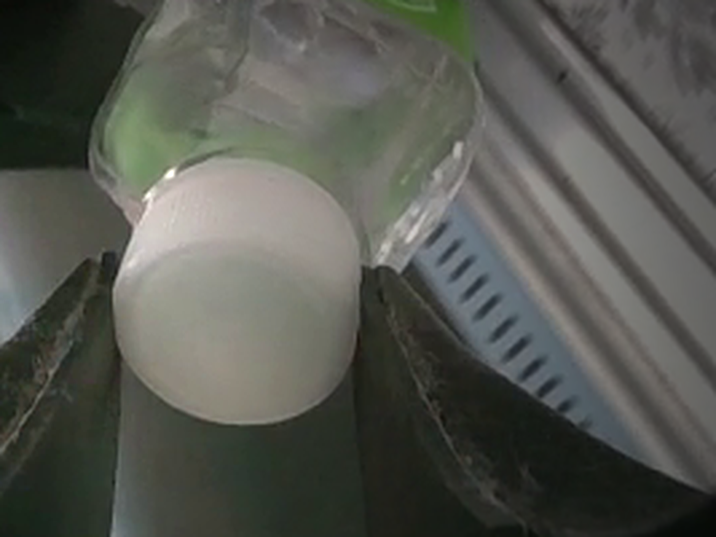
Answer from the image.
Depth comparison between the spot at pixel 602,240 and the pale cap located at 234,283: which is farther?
spot at pixel 602,240
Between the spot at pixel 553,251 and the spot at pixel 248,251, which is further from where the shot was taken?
spot at pixel 553,251
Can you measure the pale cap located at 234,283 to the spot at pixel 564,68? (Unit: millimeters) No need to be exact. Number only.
356
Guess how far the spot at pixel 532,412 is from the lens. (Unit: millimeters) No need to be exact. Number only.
95
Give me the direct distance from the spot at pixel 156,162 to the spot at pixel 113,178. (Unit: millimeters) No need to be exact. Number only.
12
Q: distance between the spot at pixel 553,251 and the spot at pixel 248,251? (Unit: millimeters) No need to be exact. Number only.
355
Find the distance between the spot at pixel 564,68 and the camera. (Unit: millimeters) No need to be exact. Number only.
459
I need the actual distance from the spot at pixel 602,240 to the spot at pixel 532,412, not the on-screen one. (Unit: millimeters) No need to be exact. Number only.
371
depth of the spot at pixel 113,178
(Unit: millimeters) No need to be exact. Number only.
167
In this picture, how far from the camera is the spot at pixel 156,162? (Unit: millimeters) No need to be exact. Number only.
159
